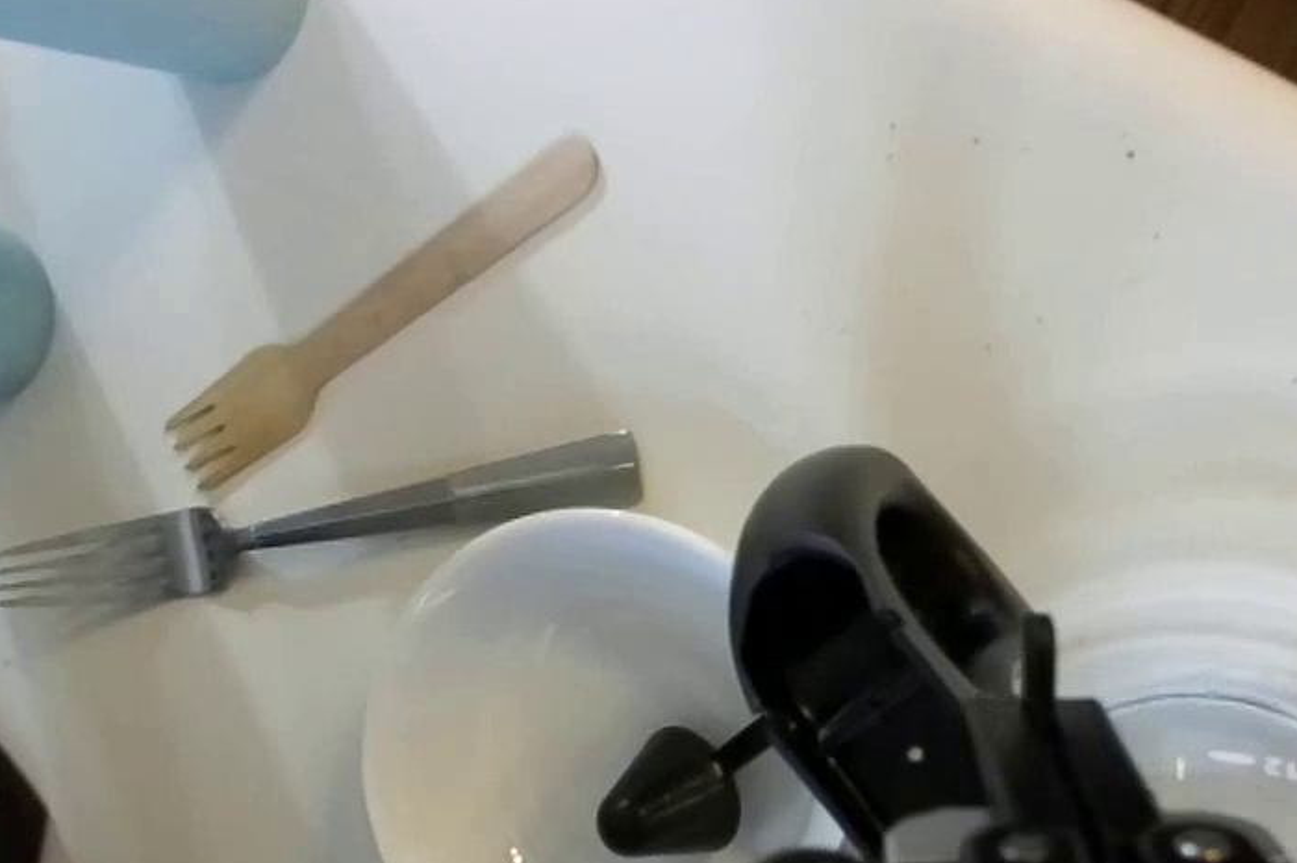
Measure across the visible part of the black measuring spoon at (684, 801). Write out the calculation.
True size ~ 3.3 cm
Opposite edges: (679, 726), (689, 853)
Size in pixels = sqrt((689 - 679)**2 + (853 - 726)**2) = 127 px
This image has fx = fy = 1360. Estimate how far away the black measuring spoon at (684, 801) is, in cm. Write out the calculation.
Depth = focal length * true size / size in pixels = 1360 * 3.3 / 127 = 35.3 cm
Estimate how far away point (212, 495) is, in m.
0.407
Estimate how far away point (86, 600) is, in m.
0.427
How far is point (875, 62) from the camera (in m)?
0.331
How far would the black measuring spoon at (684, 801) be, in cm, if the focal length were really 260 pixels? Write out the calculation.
Depth = focal length * true size / size in pixels = 260 * 3.3 / 127 = 6.8 cm
